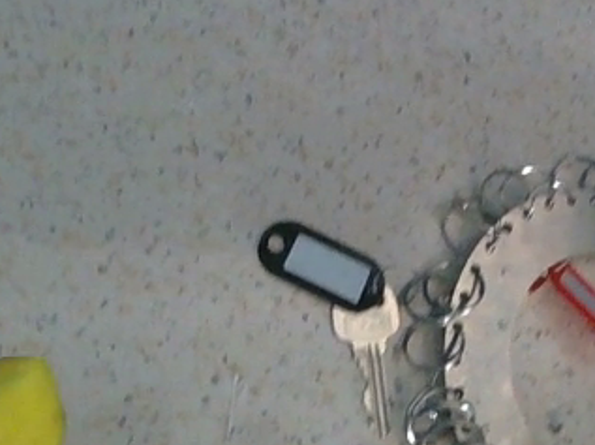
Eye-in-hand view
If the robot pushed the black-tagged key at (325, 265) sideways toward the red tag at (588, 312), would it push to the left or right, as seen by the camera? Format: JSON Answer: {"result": "right"}
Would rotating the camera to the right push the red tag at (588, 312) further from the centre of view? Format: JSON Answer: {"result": "no"}
